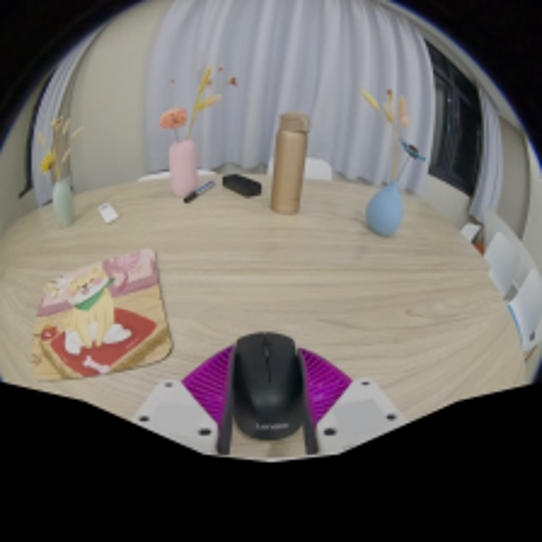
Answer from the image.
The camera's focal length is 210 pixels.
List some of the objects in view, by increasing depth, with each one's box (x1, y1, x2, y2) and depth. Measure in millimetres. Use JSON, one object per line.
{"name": "small white object", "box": [317, 380, 406, 455], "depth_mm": 67}
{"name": "small white object", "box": [131, 380, 218, 455], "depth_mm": 68}
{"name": "brown bottle", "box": [271, 114, 310, 215], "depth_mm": 336}
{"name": "blue vase", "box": [365, 181, 404, 237], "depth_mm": 382}
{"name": "small white object", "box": [99, 203, 119, 223], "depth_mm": 401}
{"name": "pink vase", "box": [169, 140, 198, 198], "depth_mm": 404}
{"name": "black case", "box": [223, 174, 261, 198], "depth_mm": 492}
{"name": "white chair", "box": [266, 157, 334, 181], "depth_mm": 1017}

